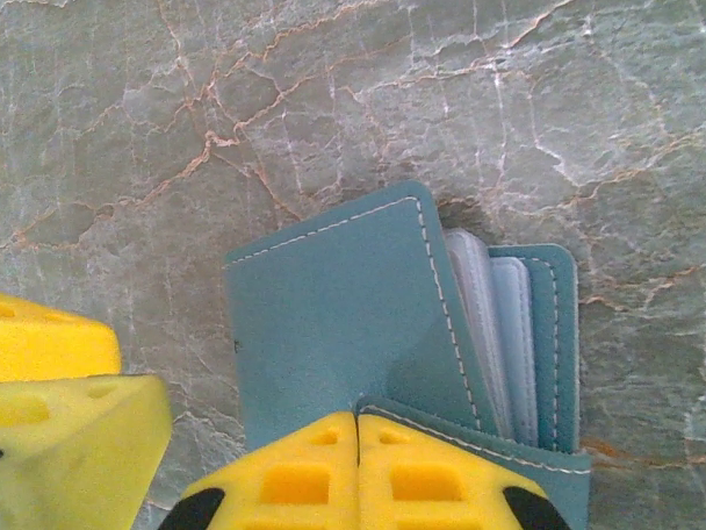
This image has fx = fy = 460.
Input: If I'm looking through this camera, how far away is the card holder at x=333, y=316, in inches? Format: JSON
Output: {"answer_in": 4.0}
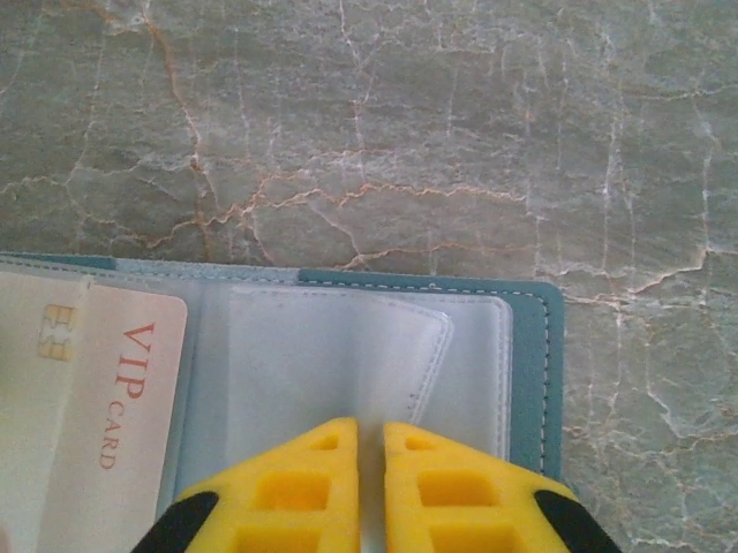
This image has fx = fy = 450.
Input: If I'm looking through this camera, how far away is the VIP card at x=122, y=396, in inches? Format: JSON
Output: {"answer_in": 3.8}
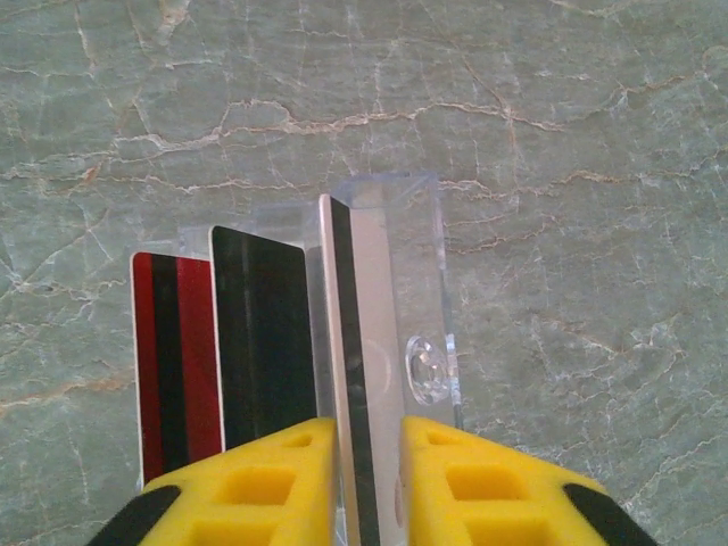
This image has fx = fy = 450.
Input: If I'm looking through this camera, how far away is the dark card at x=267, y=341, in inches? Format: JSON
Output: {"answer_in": 4.5}
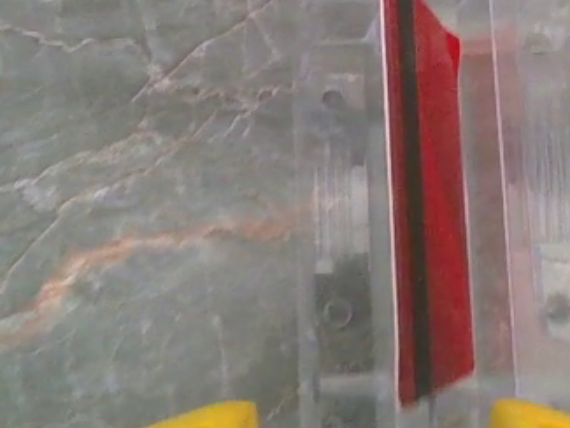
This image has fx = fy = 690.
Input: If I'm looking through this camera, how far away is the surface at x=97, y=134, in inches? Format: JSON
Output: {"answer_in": 8.2}
